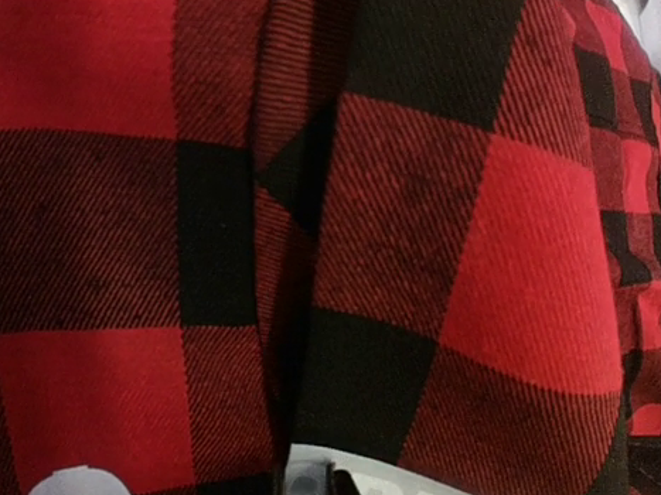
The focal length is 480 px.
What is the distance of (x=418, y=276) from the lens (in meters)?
0.067

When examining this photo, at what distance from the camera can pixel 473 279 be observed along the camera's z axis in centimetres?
6.5

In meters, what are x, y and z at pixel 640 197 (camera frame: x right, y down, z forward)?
(0.171, -0.027, 0.225)

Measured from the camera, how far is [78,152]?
0.076 meters

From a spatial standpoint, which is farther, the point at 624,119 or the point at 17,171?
the point at 624,119

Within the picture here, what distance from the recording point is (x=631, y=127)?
220 millimetres

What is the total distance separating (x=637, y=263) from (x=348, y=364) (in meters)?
0.196

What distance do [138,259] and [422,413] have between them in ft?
0.193

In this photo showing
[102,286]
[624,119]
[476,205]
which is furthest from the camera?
[624,119]

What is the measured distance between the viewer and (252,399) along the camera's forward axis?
98 millimetres

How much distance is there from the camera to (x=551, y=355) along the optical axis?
0.065 meters

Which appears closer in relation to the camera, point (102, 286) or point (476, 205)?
point (476, 205)

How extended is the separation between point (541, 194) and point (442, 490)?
0.196 ft

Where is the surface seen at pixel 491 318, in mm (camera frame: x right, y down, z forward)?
(23, 10, 66)

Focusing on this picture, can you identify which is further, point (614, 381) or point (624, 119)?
point (624, 119)

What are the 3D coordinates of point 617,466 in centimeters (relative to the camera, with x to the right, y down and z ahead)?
(5.4, 4.1, 7.2)

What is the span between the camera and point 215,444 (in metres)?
0.095

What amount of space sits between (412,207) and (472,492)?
58 millimetres

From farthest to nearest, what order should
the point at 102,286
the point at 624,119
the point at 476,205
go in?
the point at 624,119 → the point at 102,286 → the point at 476,205

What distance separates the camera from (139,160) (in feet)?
0.268

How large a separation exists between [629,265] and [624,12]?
18.3 cm

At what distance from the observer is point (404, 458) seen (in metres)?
0.083
